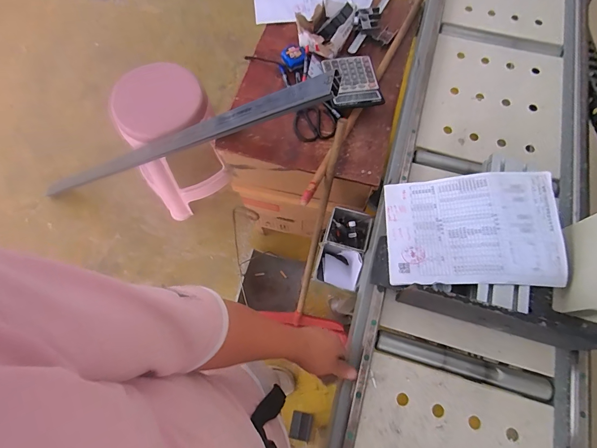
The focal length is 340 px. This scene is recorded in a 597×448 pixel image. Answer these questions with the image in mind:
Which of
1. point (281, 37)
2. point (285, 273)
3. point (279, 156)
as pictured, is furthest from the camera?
point (285, 273)

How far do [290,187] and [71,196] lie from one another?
46.31 inches

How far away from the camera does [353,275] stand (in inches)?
32.38

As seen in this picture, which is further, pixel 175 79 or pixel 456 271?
pixel 175 79

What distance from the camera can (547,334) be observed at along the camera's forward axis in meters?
0.541

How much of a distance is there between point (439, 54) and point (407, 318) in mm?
640

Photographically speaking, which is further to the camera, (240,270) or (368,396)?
(240,270)

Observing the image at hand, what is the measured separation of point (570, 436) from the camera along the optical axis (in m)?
0.552

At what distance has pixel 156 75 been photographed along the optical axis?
122.8cm

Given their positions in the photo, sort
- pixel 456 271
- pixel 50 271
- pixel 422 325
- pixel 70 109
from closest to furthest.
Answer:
pixel 50 271 → pixel 456 271 → pixel 422 325 → pixel 70 109

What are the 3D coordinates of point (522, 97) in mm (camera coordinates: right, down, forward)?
(524, -295, 794)

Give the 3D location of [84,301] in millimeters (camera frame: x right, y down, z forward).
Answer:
(-166, 60, 264)

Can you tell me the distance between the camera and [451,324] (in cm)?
64.2

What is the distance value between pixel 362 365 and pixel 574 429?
0.354 meters

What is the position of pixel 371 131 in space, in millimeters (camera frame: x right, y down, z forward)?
(187, -239, 872)

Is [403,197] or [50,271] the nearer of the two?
[50,271]

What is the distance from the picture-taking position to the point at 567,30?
0.859 meters

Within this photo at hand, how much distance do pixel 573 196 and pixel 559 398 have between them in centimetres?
38.6

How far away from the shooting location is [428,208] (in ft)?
2.106

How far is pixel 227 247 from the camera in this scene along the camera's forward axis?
1.472m

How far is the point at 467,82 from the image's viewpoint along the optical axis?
0.813m

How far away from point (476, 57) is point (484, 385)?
74.3 centimetres

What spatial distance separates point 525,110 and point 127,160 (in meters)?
1.109
